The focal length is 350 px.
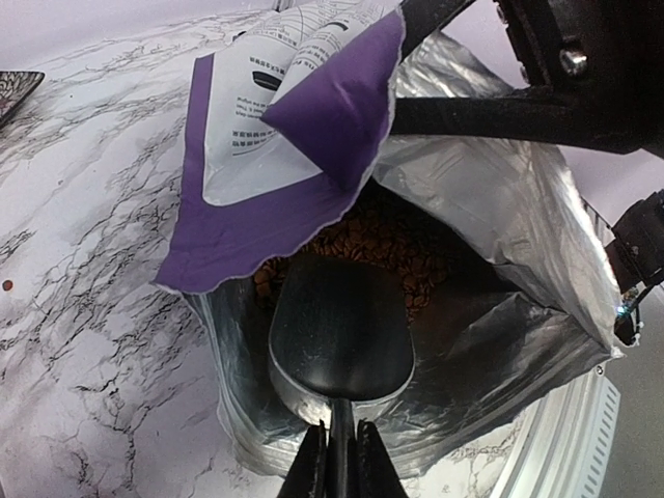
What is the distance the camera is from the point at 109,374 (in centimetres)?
17.5

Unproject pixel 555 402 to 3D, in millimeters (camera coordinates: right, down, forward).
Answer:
(196, 132, 257)

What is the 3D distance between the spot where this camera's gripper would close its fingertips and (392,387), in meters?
0.027

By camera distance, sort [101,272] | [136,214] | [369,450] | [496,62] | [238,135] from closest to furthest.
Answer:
1. [369,450]
2. [238,135]
3. [101,272]
4. [136,214]
5. [496,62]

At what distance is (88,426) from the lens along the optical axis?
15.2 cm

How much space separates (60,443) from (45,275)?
0.119m

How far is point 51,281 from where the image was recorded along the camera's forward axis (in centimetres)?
19.1

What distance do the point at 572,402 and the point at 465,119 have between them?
1.023 feet

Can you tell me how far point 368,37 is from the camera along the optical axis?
0.077 metres

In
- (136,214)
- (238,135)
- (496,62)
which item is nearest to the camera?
(238,135)

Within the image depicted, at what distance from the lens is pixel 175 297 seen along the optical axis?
0.220 meters

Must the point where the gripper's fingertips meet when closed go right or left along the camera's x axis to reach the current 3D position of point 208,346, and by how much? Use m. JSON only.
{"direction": "left", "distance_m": 0.084}

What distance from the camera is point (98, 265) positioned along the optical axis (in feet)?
0.691

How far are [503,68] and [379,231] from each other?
478 mm

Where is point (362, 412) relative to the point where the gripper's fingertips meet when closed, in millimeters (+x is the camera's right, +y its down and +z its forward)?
(7, -2, 14)

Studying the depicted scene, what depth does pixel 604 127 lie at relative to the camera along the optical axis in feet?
0.207

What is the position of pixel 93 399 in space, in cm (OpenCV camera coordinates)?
(-14.7, 8.6, 16.3)

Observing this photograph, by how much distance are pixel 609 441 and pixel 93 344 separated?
451mm

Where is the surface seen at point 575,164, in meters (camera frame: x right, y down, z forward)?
(0.401, -0.155, 0.488)

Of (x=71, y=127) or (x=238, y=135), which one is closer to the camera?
(x=238, y=135)

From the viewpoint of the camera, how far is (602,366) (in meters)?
0.297

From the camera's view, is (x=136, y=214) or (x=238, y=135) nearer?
(x=238, y=135)

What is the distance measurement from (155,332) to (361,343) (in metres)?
0.150

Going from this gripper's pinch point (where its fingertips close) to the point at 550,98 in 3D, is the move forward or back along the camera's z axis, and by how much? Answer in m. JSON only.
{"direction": "back", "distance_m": 0.022}

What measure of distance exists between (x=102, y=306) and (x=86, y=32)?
0.483 metres

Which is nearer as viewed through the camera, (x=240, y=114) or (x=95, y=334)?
(x=240, y=114)

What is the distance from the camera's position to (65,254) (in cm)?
20.5
